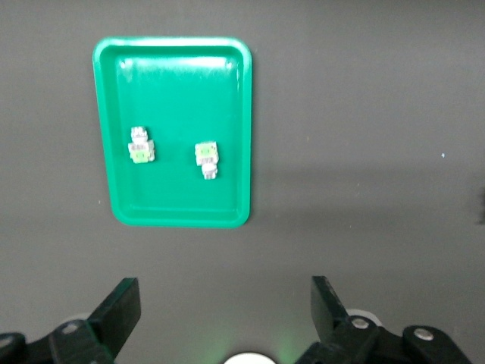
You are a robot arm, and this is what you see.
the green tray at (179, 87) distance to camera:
51.7 centimeters
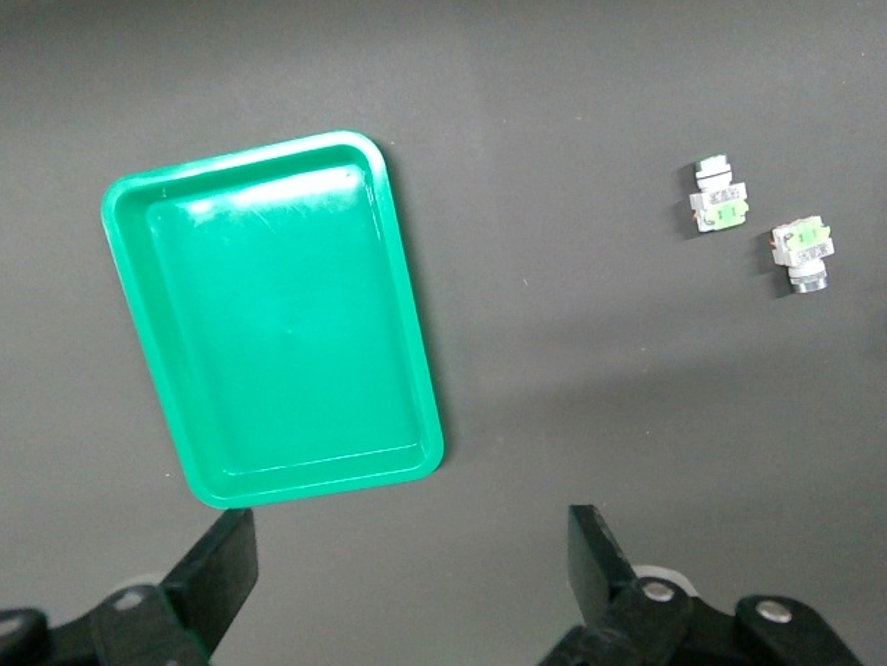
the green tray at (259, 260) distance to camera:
51.4 centimeters
